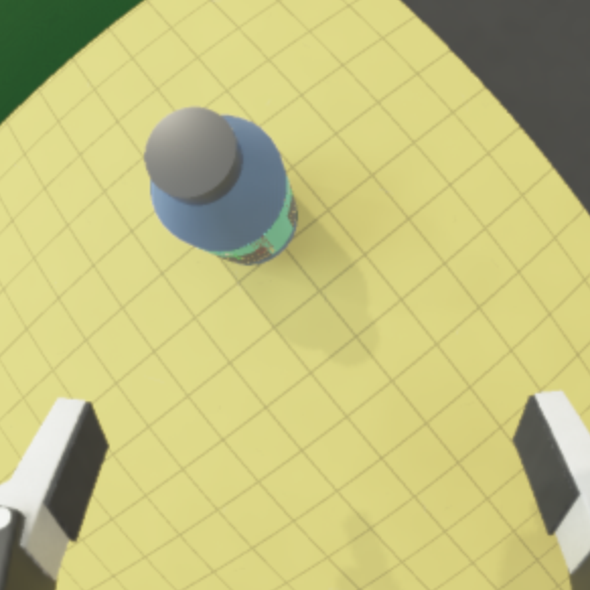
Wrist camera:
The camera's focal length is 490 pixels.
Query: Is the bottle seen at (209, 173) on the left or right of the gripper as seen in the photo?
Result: left
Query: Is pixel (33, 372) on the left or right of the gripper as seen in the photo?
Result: left
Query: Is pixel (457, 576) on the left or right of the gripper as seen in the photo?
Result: right
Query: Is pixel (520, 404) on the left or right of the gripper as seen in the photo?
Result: right
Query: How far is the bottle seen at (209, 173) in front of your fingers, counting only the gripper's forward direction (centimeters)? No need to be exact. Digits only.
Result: 7
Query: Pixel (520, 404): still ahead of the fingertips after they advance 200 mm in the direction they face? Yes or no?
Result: no
